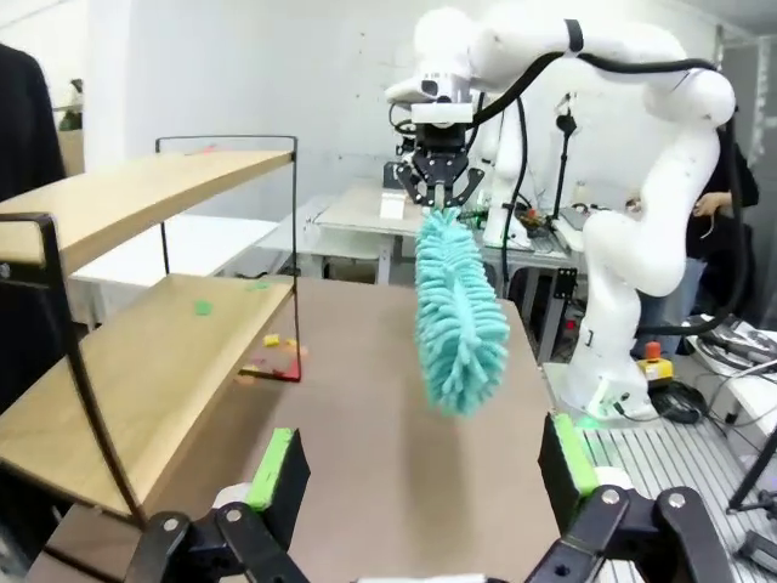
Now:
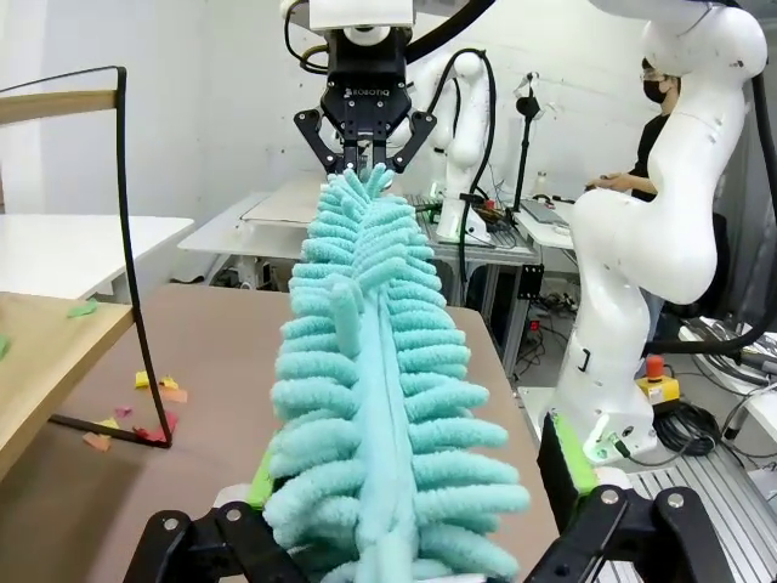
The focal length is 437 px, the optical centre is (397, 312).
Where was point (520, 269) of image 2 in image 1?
[556, 271]
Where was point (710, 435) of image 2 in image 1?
[698, 408]
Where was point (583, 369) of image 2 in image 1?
[588, 345]
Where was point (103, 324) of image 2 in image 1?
[275, 297]
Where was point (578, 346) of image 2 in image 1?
[585, 328]
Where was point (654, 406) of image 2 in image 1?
[650, 381]
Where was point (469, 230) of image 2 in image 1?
[511, 236]
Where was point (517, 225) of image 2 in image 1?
[556, 231]
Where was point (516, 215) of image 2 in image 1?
[555, 222]
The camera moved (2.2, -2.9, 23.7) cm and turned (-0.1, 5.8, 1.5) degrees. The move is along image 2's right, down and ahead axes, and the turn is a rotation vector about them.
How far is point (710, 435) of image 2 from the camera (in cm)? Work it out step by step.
Match in image 1: (698, 408)
Lens distortion: too large to triangulate
Estimated depth ≈ 65.2 cm
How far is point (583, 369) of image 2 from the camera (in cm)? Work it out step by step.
Match in image 1: (588, 345)
Lens distortion: too large to triangulate
Estimated depth ≈ 58.9 cm
